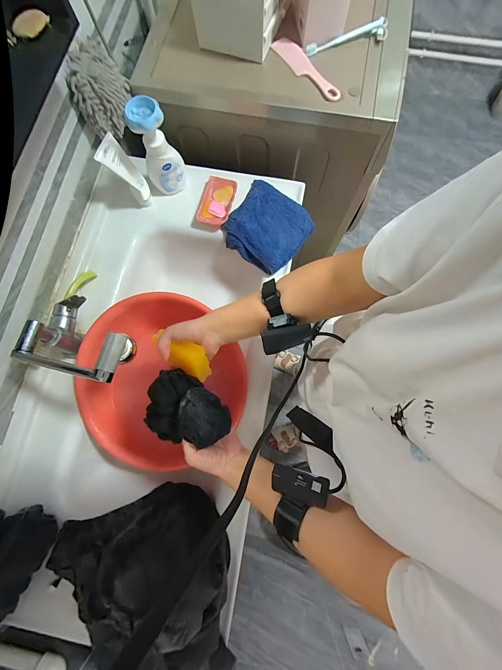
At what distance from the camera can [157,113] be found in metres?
0.494

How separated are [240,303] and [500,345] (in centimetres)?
30.0

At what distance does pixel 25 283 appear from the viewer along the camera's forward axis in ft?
1.706

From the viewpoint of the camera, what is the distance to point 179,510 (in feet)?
1.741

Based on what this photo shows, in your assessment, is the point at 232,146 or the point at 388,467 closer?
the point at 388,467

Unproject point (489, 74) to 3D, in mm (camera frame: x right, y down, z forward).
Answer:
(1273, -1389, 1424)

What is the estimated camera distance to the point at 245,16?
53.1cm

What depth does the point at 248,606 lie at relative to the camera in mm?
847

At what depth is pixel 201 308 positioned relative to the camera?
542mm

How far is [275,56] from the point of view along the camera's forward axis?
59.9 centimetres

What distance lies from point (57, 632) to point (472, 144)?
2523 mm

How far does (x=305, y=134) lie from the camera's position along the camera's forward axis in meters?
0.628

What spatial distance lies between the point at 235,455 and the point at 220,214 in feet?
1.768

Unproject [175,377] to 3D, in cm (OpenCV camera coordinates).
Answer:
(-12.3, 6.9, 43.5)

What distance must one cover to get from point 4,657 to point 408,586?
81.8 centimetres

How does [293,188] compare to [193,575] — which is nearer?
[193,575]

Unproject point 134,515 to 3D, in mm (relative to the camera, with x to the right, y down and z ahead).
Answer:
(-228, 356, 525)

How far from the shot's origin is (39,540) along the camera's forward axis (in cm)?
48.6

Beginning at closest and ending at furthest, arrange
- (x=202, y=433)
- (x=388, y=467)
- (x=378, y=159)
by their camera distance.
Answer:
(x=388, y=467), (x=202, y=433), (x=378, y=159)

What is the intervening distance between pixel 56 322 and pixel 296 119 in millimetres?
667

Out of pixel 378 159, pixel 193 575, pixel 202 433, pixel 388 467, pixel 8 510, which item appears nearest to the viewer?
pixel 388 467

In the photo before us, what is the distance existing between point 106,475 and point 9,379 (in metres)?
0.289

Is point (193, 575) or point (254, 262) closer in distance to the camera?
point (193, 575)
